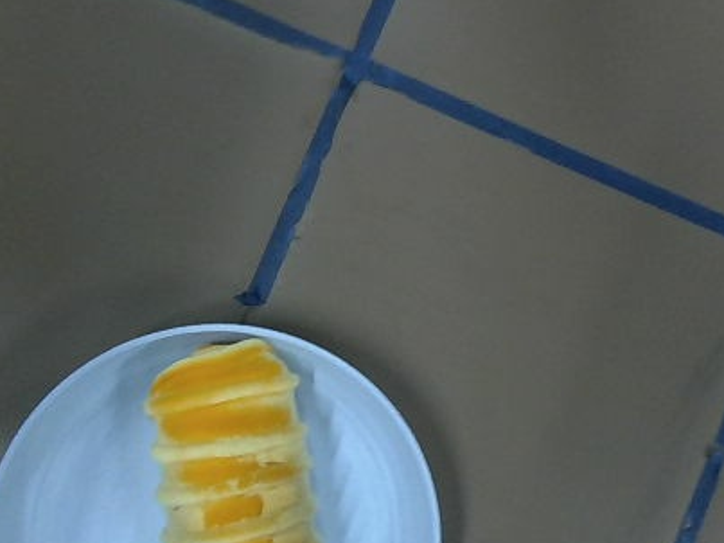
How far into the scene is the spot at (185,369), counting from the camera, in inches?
14.2 inches
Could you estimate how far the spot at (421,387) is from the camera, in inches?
15.8 inches
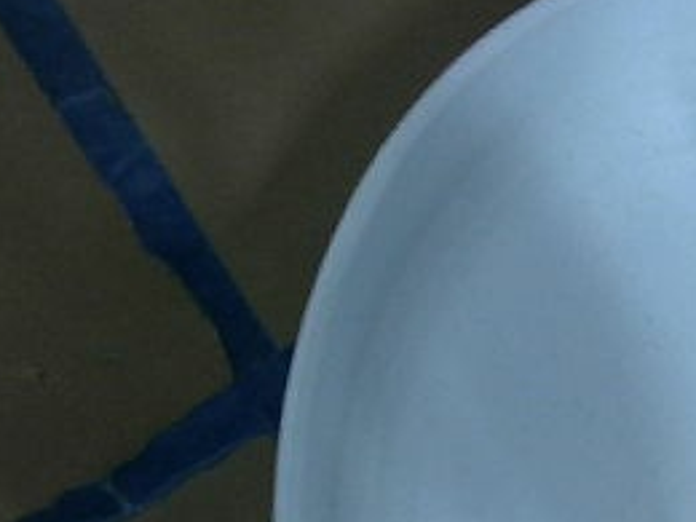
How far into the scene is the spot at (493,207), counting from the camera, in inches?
7.7 inches
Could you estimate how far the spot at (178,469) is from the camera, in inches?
8.5 inches
